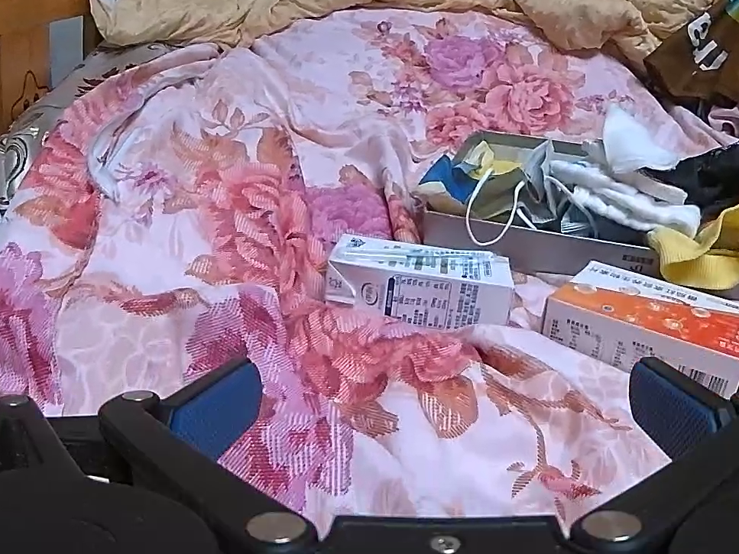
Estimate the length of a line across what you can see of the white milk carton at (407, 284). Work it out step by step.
True size ≈ 11.1 cm
Edges: (328, 275), (513, 297)
Size in the image = √((513 − 328)² + (297 − 275)²) = 186 px
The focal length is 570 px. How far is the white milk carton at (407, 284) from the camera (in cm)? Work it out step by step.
Distance = focal length × true size ÷ size in the image = 570 × 11.1 ÷ 186 = 34.0 cm
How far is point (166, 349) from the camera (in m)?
0.20
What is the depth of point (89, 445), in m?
0.08
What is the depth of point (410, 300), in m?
0.34
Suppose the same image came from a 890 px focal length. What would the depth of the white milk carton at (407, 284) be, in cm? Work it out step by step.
Distance = focal length × true size ÷ size in the image = 890 × 11.1 ÷ 186 = 53.1 cm
